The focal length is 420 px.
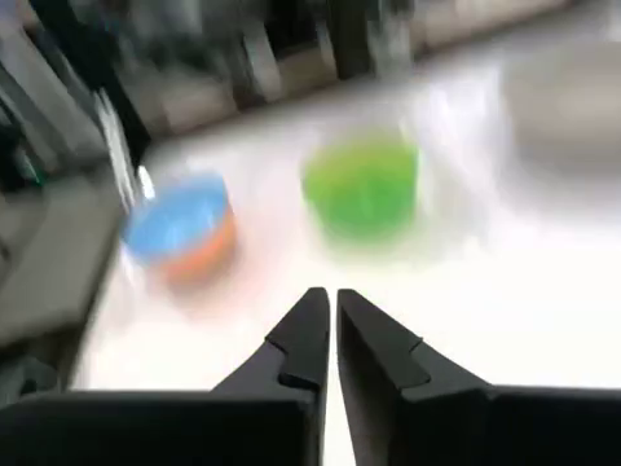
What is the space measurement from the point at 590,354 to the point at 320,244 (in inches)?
9.18

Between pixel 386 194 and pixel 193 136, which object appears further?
pixel 193 136

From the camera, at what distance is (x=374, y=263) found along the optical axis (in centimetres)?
37.7

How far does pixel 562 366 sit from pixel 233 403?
0.288m

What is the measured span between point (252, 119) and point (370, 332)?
2.059ft

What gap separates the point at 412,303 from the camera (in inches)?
13.07

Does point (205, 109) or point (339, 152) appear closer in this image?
point (339, 152)

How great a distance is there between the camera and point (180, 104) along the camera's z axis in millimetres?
712

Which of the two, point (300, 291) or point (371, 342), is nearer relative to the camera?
point (371, 342)

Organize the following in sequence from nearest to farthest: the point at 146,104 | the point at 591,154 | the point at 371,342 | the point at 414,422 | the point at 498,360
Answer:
the point at 414,422 < the point at 371,342 < the point at 498,360 < the point at 591,154 < the point at 146,104

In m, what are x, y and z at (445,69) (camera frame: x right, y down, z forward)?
(0.185, -0.225, 0.588)

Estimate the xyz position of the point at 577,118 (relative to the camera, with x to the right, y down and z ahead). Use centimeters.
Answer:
(26.6, -11.4, 43.2)

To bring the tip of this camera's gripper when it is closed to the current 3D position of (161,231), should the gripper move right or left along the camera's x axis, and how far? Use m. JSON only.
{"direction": "left", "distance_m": 0.176}

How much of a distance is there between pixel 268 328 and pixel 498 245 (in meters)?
0.202

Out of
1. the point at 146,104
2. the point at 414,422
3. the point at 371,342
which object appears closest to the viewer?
the point at 414,422

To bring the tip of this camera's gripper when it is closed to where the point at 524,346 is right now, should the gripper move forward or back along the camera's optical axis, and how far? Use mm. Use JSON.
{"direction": "forward", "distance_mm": 171}

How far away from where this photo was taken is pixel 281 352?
0.069 metres

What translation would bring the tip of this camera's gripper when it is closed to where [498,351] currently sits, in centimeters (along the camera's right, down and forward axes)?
(12.0, 5.9, 17.4)

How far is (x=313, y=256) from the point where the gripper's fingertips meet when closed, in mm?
301

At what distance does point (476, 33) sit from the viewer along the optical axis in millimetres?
639

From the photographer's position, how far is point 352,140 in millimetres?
531

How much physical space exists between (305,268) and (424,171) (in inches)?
6.51

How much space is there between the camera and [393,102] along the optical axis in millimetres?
565

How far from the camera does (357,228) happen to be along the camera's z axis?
41.8 centimetres

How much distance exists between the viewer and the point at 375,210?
16.19 inches

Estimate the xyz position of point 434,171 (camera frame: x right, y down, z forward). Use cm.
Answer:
(12.7, -6.4, 44.4)

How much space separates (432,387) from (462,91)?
543mm
